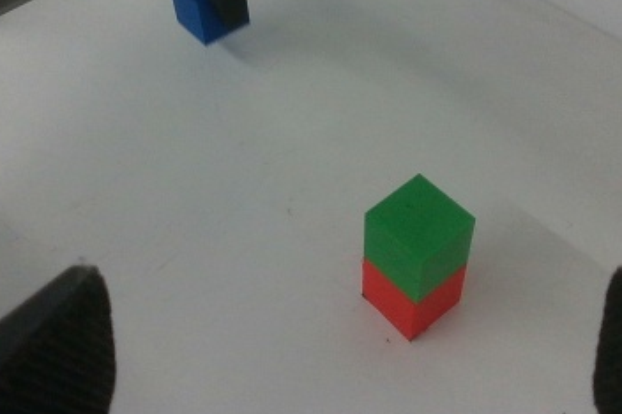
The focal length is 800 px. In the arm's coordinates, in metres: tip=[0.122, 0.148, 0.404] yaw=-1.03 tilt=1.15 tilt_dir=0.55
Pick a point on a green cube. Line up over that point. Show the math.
Green cube: pixel (416, 223)
Going straight down, the gripper lands: below the picture
Gap right in the picture ≈ 0.052 m
Gap up in the picture ≈ 0.243 m
Picture right, in the arm's axes = (cos(yaw), sin(yaw)) = (cos(-1.03), sin(-1.03)) = (0.515, -0.857)
Picture up, in the arm's axes = (-sin(yaw), cos(yaw)) = (0.857, 0.515)
Move = gap right * picture right + gap up * picture up = 0.052 * (0.515, -0.857) + 0.243 * (0.857, 0.515) = (0.235, 0.081) m
Target = tip + move = (0.122, 0.148) + (0.235, 0.081) = (0.357, 0.229) m
Distance to move = sqrt(0.235^2 + 0.081^2) = 0.249 m
Lined up before moving (within 0.02 m)? 0.249 >= 0.02, so no
